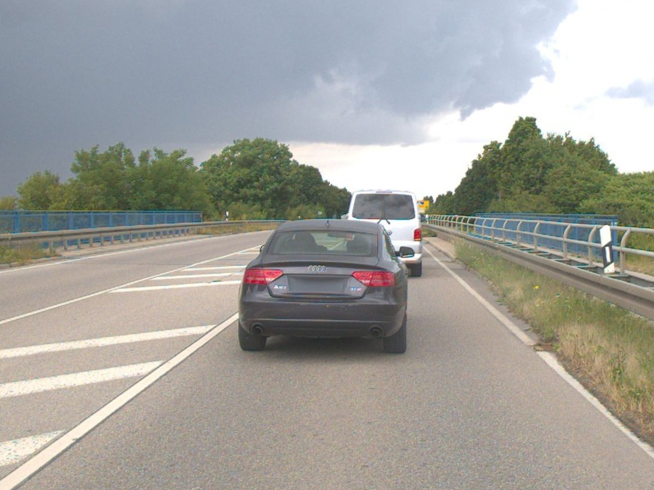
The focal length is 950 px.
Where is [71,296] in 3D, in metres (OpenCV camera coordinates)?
(-4.34, 0.83, 16.58)

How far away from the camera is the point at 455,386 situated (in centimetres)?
837

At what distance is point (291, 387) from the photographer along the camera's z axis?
8.52m

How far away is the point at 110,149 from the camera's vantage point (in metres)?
56.6

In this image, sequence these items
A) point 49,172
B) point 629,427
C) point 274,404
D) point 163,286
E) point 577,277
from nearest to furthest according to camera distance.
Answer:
point 629,427 → point 274,404 → point 577,277 → point 163,286 → point 49,172

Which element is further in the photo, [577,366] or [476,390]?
[577,366]

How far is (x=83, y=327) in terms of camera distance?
12.4 meters

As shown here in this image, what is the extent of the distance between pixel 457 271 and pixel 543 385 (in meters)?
16.5

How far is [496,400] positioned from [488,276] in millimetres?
12500

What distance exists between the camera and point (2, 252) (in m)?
25.1

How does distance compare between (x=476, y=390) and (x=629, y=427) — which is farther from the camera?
(x=476, y=390)

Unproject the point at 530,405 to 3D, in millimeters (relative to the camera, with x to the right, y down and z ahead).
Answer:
(1630, 1228, 7518)

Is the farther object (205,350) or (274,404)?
(205,350)

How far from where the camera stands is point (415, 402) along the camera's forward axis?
25.4ft

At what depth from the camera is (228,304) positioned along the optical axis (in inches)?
605

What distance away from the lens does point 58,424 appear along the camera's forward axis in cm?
697

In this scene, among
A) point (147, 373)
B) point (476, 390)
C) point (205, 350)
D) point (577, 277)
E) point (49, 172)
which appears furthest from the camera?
point (49, 172)

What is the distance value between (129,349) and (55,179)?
152ft

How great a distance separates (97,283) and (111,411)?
12579 millimetres

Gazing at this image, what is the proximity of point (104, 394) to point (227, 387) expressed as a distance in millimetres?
1027

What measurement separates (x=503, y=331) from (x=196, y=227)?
39491 millimetres

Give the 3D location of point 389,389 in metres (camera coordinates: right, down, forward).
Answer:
(0.55, 1.20, 8.28)

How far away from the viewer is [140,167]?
55766 millimetres
